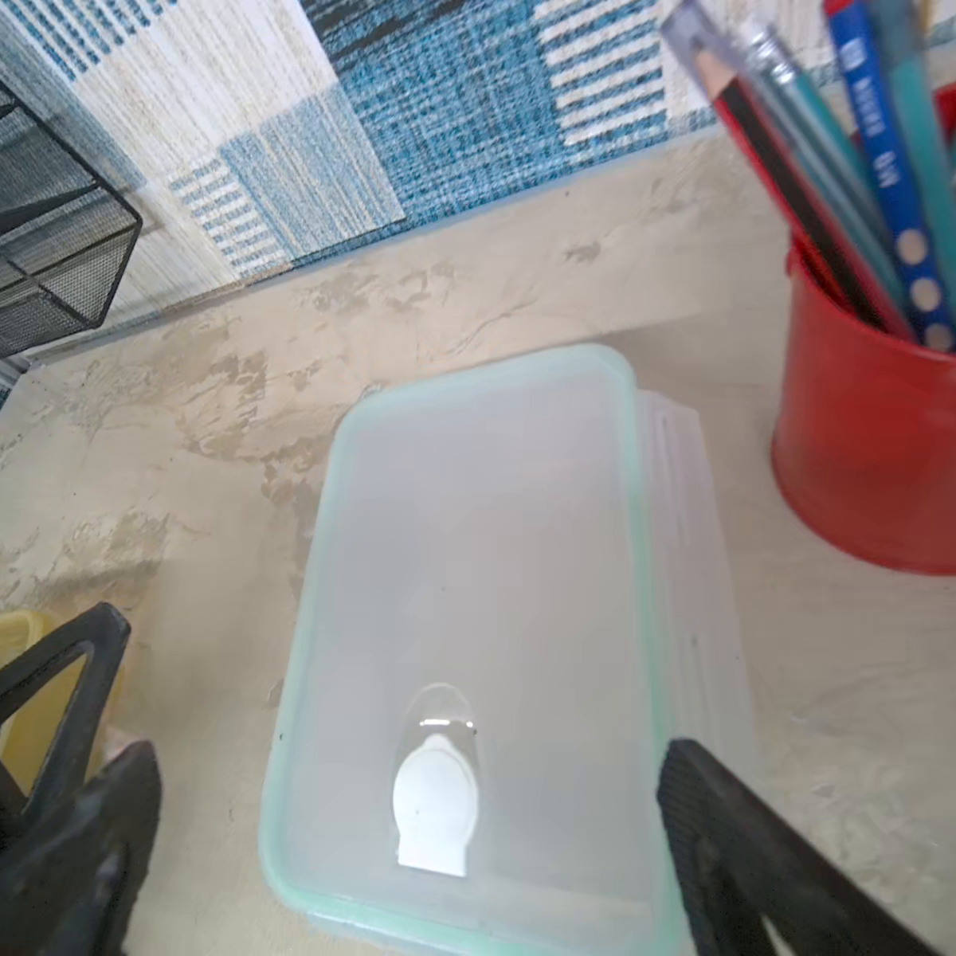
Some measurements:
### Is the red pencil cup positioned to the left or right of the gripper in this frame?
Right.

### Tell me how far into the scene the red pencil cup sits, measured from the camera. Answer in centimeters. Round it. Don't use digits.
Fourteen centimetres.

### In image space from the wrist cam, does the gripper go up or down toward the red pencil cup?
Up.

